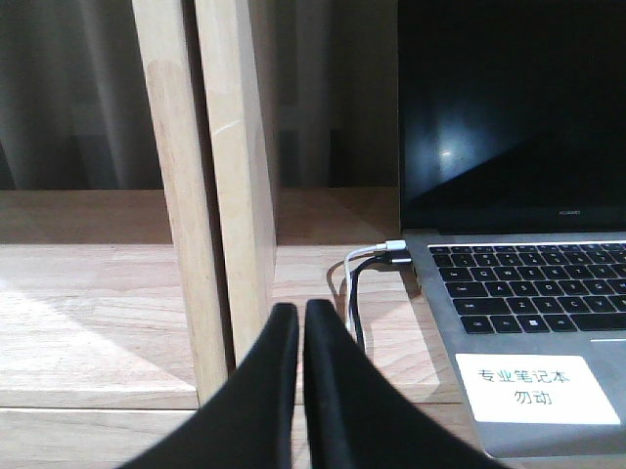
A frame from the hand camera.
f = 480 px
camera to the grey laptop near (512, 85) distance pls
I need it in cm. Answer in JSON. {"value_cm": 42.9}
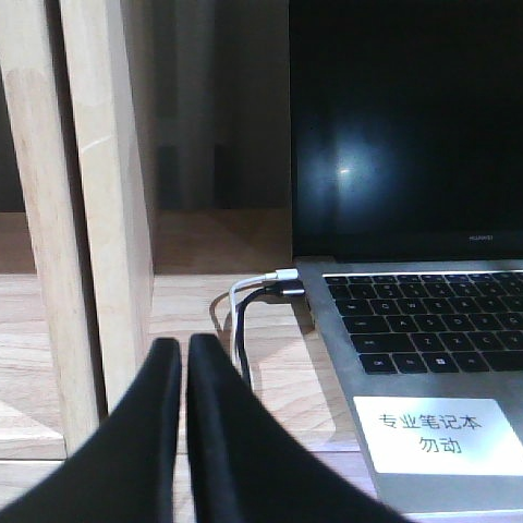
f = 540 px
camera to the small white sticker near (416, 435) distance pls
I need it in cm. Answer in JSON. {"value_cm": 28.5}
